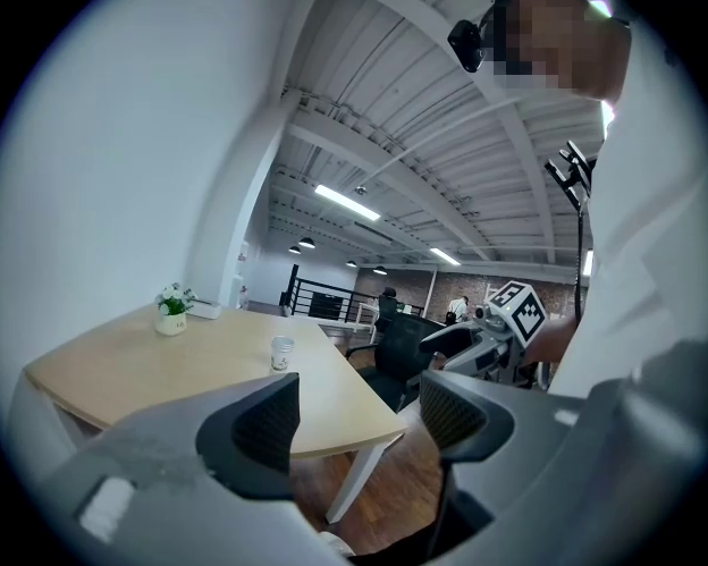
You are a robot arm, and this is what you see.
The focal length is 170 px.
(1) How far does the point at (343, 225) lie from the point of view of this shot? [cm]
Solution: 470.8
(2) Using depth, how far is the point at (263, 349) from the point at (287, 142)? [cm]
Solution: 289.4
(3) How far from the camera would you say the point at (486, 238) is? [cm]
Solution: 307.7
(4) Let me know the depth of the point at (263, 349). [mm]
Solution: 618
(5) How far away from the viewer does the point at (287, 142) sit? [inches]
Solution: 81.8
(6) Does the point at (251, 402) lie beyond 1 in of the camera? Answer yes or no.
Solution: yes
